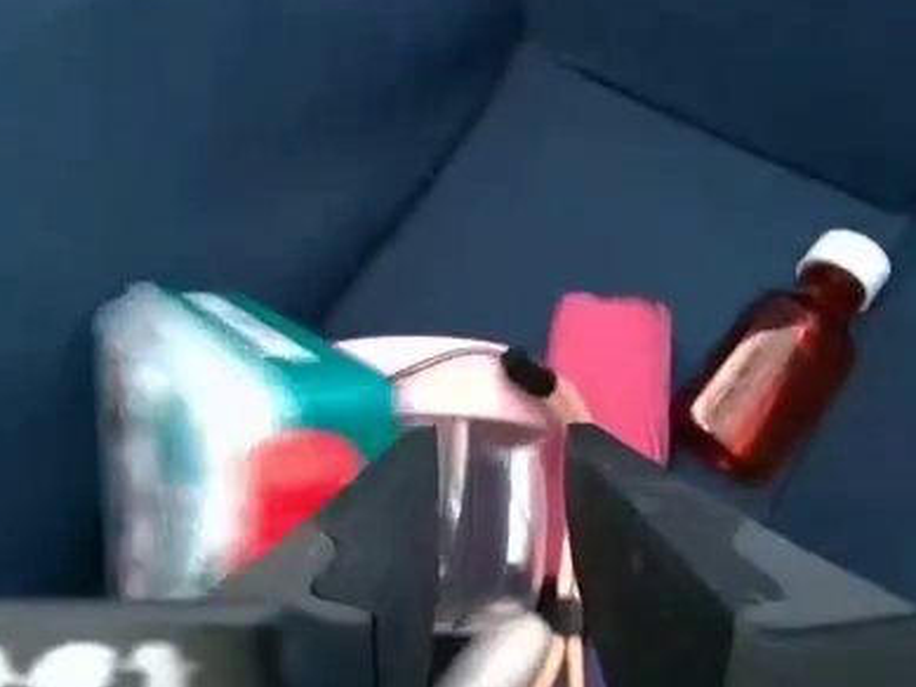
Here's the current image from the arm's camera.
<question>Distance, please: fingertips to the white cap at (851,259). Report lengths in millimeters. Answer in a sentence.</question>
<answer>The white cap at (851,259) lies roughly 233 millimeters from the fingertips.</answer>
